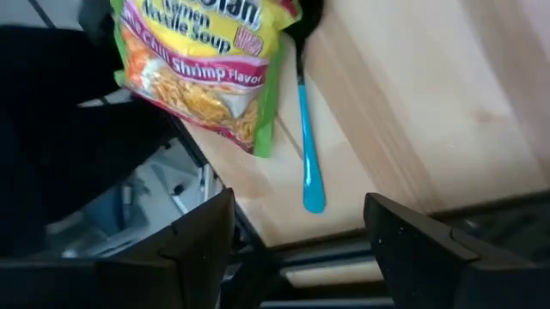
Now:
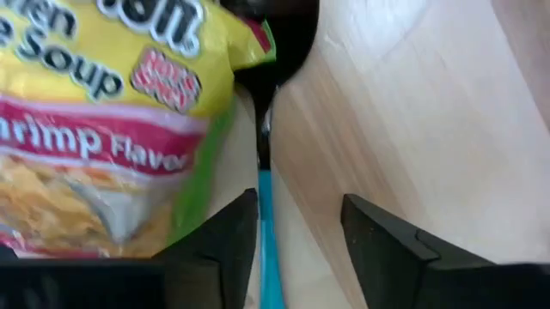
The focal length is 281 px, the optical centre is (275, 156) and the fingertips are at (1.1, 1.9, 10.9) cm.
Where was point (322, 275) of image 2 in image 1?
[340, 141]
